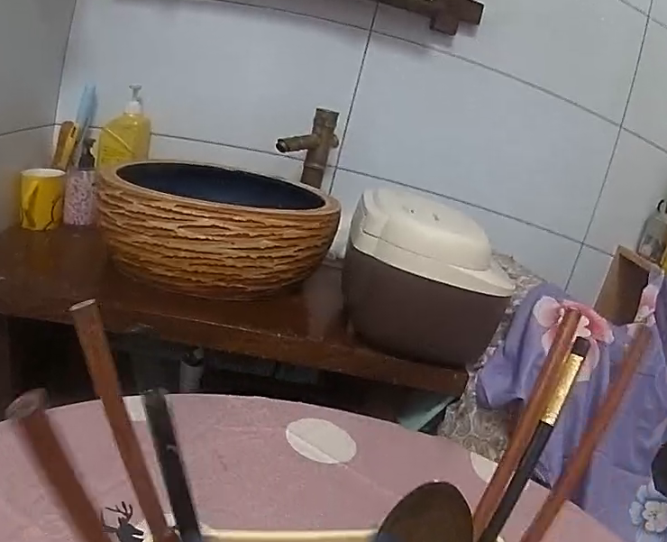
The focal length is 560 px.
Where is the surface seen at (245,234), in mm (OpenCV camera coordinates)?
(-111, -49, 706)

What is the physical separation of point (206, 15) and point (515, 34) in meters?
0.614

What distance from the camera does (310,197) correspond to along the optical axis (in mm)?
949

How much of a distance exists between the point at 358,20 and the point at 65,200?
0.653 m

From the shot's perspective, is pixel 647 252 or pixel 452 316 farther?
pixel 647 252

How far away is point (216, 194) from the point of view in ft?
3.272

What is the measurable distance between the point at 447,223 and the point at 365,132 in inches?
17.49

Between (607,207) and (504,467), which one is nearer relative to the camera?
(504,467)

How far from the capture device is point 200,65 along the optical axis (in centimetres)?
102.6

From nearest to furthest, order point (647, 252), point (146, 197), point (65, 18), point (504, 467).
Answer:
point (504, 467) < point (146, 197) < point (65, 18) < point (647, 252)

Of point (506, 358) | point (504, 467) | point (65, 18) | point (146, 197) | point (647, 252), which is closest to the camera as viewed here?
point (504, 467)

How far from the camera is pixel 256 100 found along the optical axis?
3.471ft

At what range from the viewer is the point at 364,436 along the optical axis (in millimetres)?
526

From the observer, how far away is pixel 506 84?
1.081 meters

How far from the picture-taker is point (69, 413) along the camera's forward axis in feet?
1.451

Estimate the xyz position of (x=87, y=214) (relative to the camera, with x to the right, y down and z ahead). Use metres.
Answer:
(-0.444, -0.122, 0.948)

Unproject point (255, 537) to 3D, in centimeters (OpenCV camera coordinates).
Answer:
(-2.6, 9.1, 17.2)

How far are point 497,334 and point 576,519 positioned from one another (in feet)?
1.249

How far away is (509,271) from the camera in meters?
0.964

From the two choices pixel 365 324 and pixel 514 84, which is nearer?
pixel 365 324

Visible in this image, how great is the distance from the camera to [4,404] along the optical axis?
72.3 centimetres

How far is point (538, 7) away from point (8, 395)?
4.042 feet

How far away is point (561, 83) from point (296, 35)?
55.7 centimetres
